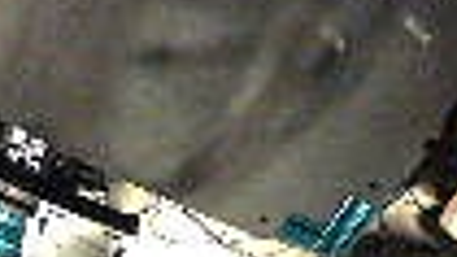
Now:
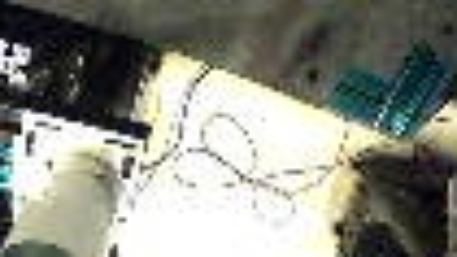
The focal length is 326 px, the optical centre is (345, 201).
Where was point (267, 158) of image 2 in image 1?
hidden
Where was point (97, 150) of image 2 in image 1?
[94, 237]
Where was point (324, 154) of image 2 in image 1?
hidden
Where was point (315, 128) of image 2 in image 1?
hidden
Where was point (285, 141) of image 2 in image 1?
hidden
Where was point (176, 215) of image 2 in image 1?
out of view
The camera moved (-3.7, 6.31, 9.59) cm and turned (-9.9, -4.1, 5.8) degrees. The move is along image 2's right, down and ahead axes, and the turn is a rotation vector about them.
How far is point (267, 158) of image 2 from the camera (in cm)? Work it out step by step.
Same point in image 1: hidden, so can't triangulate
Depth by eye ≈ 115.0 cm
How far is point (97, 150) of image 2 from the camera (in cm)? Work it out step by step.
Same point in image 1: (94, 237)
Lens distortion: too large to triangulate
Depth by eye ≈ 27.1 cm
